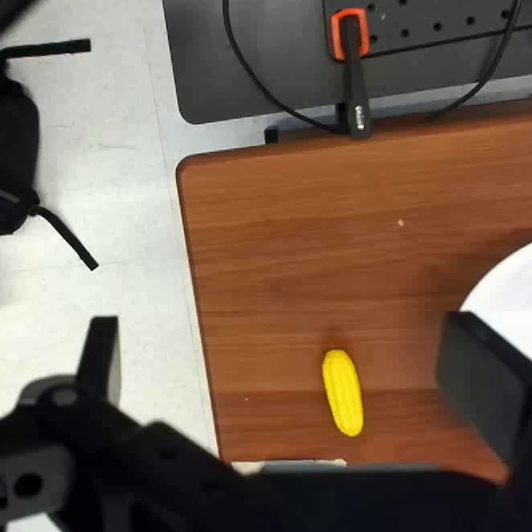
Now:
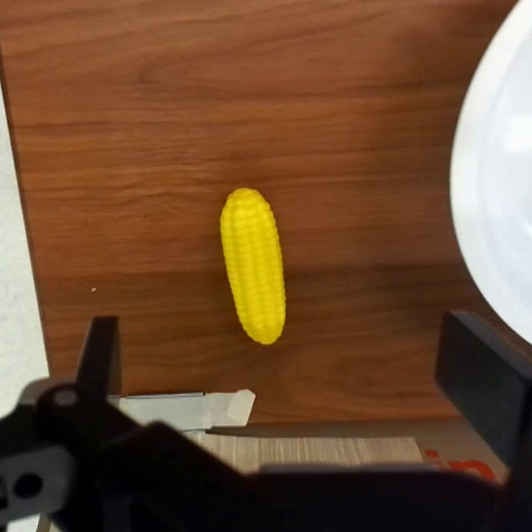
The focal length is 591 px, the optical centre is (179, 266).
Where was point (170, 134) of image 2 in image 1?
[290, 317]
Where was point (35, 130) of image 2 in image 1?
[212, 314]
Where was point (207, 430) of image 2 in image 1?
hidden
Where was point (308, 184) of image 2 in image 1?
[373, 344]
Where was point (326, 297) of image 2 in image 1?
[387, 406]
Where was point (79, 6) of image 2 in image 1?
[238, 253]
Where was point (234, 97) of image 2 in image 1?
[327, 299]
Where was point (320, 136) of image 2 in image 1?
[379, 319]
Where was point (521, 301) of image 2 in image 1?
hidden
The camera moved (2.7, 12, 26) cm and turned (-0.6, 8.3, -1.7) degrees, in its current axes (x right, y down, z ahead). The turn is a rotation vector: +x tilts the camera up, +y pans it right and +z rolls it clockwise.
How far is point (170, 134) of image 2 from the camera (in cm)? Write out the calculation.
Same point in image 1: (290, 317)
Lens distortion: small
Corrected for the turn = (290, 317) rotated by (0.6, -8.3, 1.7) degrees = (202, 312)
Disparity in y = 312 - 134 = 178 px
Pixels from centre = 312 - 266 = 46 px
Depth = (focal length × move down - pixels from centre × move ahead) / disparity = (591 × 12 - 46 × 26) / 178 = (7092 - 1196) / 178 = 5896 / 178 = 33.1 cm
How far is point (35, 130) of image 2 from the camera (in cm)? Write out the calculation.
Same point in image 1: (212, 314)
Lens distortion: small
Corrected for the turn = (212, 314) rotated by (0.6, -8.3, 1.7) degrees = (125, 308)
Disparity in y = 308 - 130 = 178 px
Pixels from centre = 308 - 266 = 42 px
Depth = (focal length × move down - pixels from centre × move ahead) / disparity = (591 × 12 - 42 × 26) / 178 = (7092 - 1092) / 178 = 6000 / 178 = 33.7 cm
